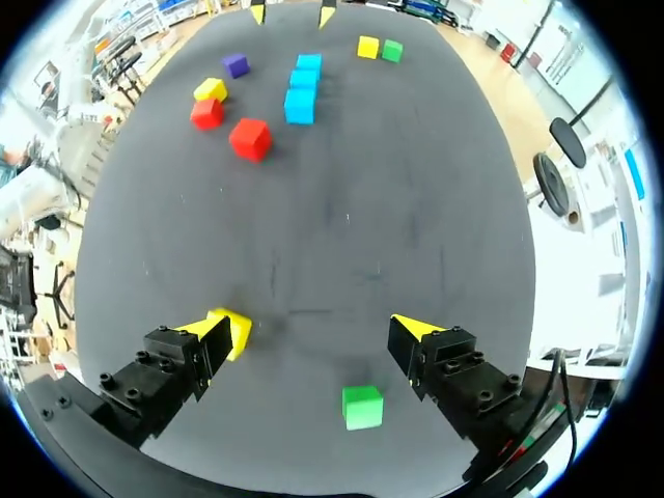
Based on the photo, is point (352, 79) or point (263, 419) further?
point (352, 79)

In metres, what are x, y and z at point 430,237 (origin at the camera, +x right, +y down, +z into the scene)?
(0.109, -0.004, 0.195)

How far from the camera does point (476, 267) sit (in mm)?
188

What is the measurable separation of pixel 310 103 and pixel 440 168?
0.160m

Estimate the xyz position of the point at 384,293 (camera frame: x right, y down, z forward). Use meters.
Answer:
(0.058, 0.045, 0.183)

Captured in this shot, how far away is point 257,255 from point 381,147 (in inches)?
6.67

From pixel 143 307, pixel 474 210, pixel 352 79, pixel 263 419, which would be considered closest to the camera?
pixel 263 419

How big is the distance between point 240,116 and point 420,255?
0.258m

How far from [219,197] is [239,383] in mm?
182

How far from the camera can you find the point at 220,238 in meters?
0.193

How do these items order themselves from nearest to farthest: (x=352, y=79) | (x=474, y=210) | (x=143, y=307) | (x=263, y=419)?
(x=263, y=419), (x=143, y=307), (x=474, y=210), (x=352, y=79)

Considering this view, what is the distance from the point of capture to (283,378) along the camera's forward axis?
165mm

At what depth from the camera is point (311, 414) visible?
6.15 inches

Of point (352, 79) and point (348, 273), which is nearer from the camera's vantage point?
point (348, 273)

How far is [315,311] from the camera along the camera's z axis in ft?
0.589

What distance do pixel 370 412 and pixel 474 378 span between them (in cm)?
12.7

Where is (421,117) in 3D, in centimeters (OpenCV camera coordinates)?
(13.5, -16.2, 23.0)

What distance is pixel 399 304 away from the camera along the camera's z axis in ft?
0.593

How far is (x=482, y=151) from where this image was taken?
0.222 meters

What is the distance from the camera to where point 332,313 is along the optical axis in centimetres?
17.9

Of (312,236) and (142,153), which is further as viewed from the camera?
(142,153)

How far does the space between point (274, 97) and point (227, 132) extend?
7.7 cm

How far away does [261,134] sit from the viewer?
190 millimetres
